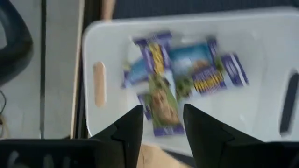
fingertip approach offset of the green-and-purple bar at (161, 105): 3 inches
